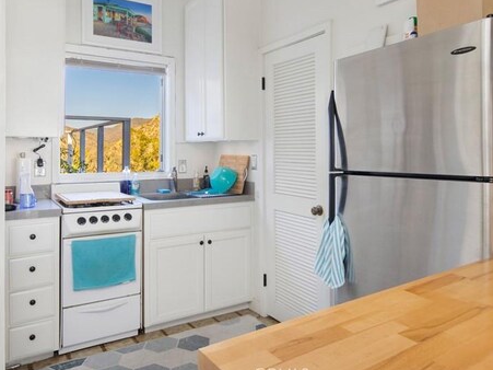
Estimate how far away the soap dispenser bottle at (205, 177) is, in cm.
354.5
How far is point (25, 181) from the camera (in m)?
2.629
